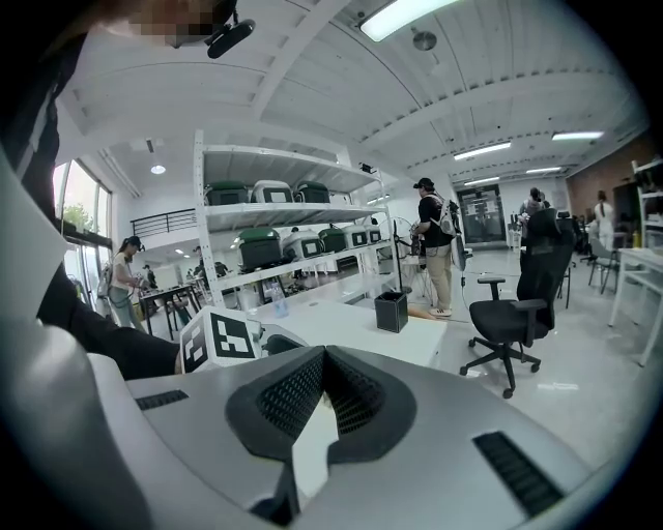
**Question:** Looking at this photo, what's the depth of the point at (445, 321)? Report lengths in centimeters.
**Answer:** approx. 154.2 centimeters

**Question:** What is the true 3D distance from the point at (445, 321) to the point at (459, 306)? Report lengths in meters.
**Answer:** approx. 0.423 meters

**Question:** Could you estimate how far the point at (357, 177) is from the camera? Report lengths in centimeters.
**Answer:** approx. 158.5 centimeters

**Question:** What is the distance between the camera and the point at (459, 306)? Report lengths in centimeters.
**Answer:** approx. 171.4 centimeters

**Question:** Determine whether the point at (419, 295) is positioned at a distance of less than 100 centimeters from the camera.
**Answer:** no

